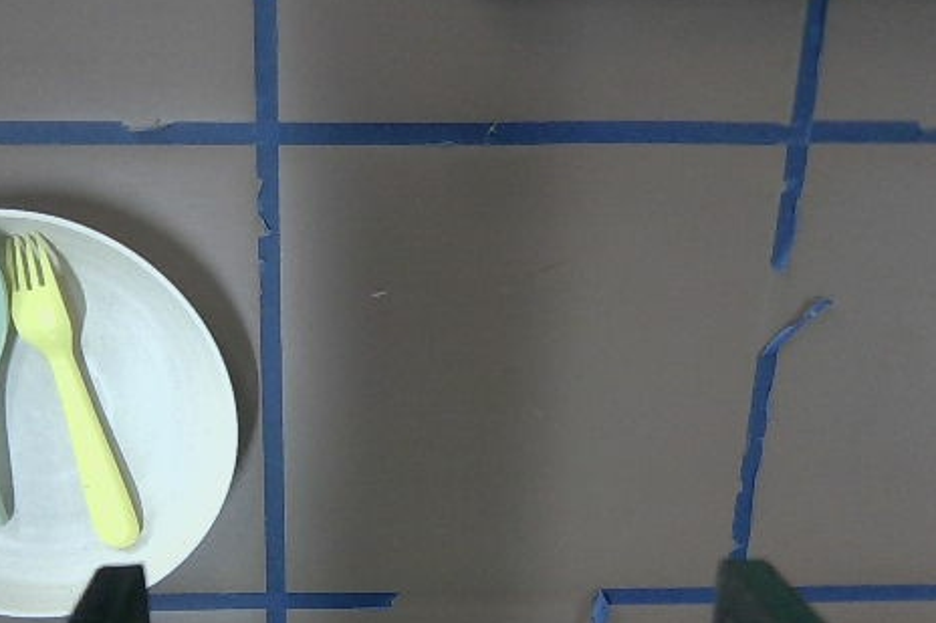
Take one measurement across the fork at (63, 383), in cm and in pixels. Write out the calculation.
Physical size ≈ 15.6 cm
Endpoints: (13, 235), (119, 547)
Size in the image = √((119 - 13)² + (547 - 235)²) = 330 px
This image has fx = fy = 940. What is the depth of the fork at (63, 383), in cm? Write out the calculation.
Distance = focal length × physical size / size in the image = 940 × 15.6 / 330 = 44.4 cm
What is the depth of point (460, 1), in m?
0.403
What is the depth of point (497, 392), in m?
0.457
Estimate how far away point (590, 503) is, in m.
0.475
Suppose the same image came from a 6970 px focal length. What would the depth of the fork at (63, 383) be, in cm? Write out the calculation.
Distance = focal length × physical size / size in the image = 6970 × 15.6 / 330 = 329.5 cm
